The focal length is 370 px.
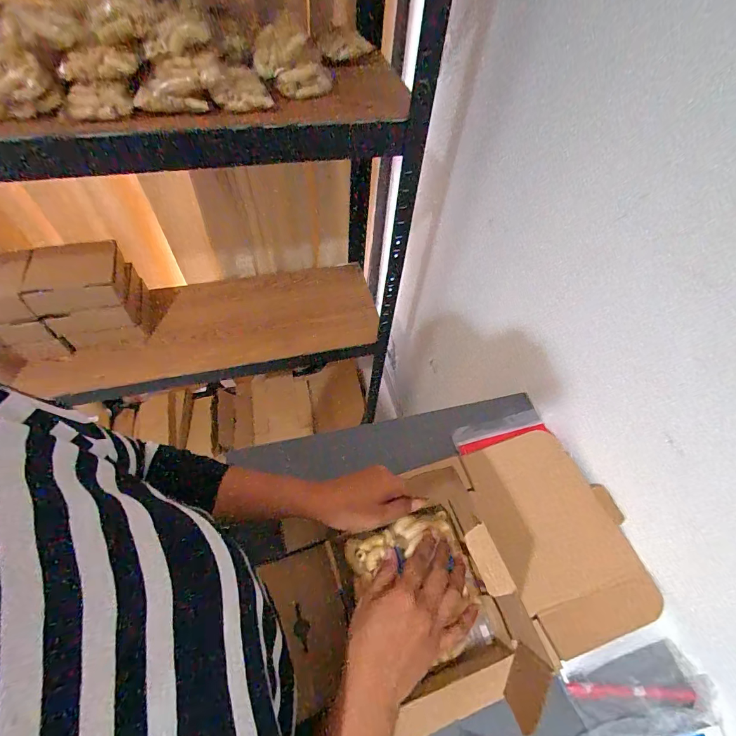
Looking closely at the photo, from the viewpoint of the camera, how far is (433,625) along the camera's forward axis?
33.3cm

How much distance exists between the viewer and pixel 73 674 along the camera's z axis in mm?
169

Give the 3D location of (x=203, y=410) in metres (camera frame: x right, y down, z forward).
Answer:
(-0.521, 0.135, 1.184)

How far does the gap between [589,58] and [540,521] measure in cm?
75.3

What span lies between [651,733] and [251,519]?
0.47 m

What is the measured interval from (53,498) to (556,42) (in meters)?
0.86

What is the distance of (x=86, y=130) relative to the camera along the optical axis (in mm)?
427

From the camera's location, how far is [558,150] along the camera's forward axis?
0.74 metres

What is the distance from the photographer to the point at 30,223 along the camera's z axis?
2.303 feet

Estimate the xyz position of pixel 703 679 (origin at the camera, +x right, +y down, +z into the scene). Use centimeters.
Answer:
(36.6, 34.0, 41.3)

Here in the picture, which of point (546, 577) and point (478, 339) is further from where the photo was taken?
point (478, 339)

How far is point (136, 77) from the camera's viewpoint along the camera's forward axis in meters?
0.41

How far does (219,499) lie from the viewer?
1.285 feet

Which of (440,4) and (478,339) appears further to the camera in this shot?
(478,339)

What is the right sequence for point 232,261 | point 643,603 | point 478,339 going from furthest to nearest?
1. point 478,339
2. point 232,261
3. point 643,603

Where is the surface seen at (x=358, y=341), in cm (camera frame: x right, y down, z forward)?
(-2.3, -6.2, 89.5)

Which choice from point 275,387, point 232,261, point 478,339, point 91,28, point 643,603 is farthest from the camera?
point 275,387

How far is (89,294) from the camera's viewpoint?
0.71 meters

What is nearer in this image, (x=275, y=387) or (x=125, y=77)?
(x=125, y=77)

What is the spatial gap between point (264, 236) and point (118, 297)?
32.6cm

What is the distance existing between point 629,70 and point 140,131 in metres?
0.78

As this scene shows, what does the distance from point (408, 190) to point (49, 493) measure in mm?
567

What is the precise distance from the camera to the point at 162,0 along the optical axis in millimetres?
375
